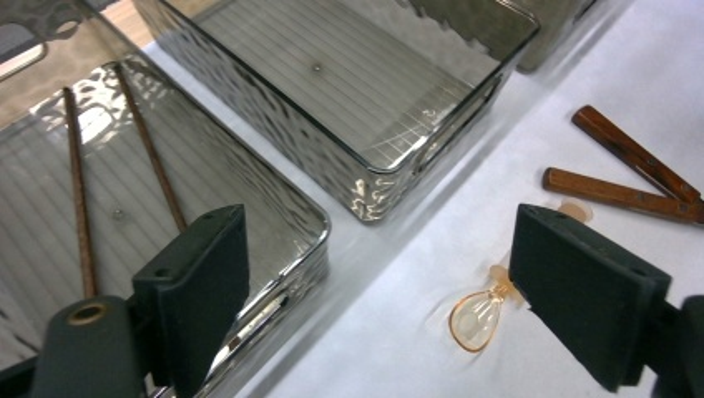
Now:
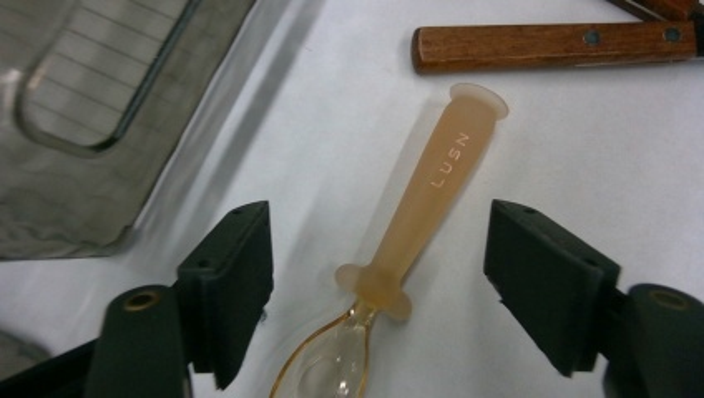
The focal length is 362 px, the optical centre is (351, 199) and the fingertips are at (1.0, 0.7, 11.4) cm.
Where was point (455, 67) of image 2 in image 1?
[566, 191]
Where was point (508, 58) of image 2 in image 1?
[595, 194]
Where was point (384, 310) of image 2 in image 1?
[511, 295]
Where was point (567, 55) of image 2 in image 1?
[626, 201]
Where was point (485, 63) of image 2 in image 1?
[582, 193]
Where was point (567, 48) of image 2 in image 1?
[626, 198]
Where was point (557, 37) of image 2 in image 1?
[622, 191]
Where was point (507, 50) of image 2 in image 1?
[594, 190]
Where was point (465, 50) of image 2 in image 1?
[573, 184]
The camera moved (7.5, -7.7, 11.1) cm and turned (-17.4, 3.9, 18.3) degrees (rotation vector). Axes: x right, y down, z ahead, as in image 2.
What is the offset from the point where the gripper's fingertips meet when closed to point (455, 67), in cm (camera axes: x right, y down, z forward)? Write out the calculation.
Match in image 1: (566, 191)
Lens distortion: small
Without the rotation = (566, 191) rotated by (17.4, -3.9, -18.3) degrees = (519, 13)
Disparity in x = 519 - 455 = 64 px
Pixels from centre = 519 - 351 = 168 px
Depth = (focal length * move right - pixels from centre * move ahead) / disparity = (362 * 7.5 - 168 * 11.1) / 64 = (2715 - 1864.8) / 64 = 850.2 / 64 = 13.3 cm
Right of the camera = (x - centre x) * depth / focal length = (455 - 351) * 13.3 / 362 = 3.8 cm
Down from the camera = (y - centre y) * depth / focal length = (67 - 199) * 13.3 / 362 = -4.8 cm
Offset = (right, down, depth) - fingertips = (3.8, -4.8, 13.3) - (1.0, 0.7, 11.4) = (2.8, -5.5, 1.9) cm
Is that point where the fingertips would close? no
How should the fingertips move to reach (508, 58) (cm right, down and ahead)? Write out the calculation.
Match in image 1: (595, 194)
Lens distortion: small
Without the rotation = (595, 194) rotated by (17.4, -3.9, -18.3) degrees = (547, 7)
Disparity in y = 7 - 58 = -51 px
Pixels from centre = 7 - 199 = -192 px
Depth = (focal length * move down - pixels from centre * move ahead) / disparity = (362 * (-7.7) - (-192) * 11.1) / (-51) = (-2787.4 - (-2131.2)) / (-51) = -656.2 / (-51) = 12.9 cm
Right of the camera = (x - centre x) * depth / focal length = (508 - 351) * 12.9 / 362 = 5.6 cm
Down from the camera = (y - centre y) * depth / focal length = (58 - 199) * 12.9 / 362 = -5.0 cm
Offset = (right, down, depth) - fingertips = (5.6, -5.0, 12.9) - (1.0, 0.7, 11.4) = (4.6, -5.7, 1.5) cm
Is that point where the fingertips would close? no
